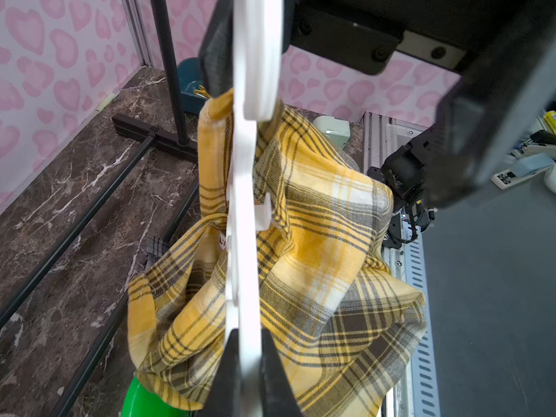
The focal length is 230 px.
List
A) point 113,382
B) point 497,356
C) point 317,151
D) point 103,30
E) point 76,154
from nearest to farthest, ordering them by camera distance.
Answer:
1. point 317,151
2. point 113,382
3. point 497,356
4. point 76,154
5. point 103,30

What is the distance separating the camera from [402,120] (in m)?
0.754

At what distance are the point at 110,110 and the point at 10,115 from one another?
209 millimetres

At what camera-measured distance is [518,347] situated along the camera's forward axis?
1.534 ft

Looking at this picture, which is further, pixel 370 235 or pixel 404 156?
pixel 404 156

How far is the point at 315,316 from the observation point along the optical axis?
0.186 m

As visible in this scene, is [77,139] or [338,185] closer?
[338,185]

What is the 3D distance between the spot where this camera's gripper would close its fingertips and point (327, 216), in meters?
0.102

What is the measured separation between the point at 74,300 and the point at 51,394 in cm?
12.1

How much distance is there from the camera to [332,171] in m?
0.176

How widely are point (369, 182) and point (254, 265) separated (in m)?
0.133

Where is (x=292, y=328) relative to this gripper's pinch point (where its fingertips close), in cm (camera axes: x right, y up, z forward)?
(2.3, -4.0, 9.4)

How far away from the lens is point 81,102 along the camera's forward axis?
545 millimetres

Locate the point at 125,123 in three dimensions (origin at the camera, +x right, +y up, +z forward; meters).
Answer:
(-0.367, 0.191, 0.520)

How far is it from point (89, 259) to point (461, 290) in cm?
71.2

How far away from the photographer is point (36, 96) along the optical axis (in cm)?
43.9

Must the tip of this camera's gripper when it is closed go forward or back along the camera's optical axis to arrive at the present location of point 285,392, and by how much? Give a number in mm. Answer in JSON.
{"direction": "back", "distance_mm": 32}

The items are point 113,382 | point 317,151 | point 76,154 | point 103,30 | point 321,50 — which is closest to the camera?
point 321,50

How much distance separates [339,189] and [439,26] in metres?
0.093

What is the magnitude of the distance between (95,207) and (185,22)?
561 millimetres

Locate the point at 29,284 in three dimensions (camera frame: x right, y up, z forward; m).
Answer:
(-0.400, -0.115, 0.327)

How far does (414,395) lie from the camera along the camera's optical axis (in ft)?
1.292

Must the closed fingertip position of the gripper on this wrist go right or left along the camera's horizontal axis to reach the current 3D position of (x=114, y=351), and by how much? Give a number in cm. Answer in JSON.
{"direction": "left", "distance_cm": 24.2}

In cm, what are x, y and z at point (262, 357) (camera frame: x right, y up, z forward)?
(-0.5, -4.5, 7.6)

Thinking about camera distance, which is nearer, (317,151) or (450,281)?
(317,151)

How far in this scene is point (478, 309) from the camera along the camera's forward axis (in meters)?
0.489

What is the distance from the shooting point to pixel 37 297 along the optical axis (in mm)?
344
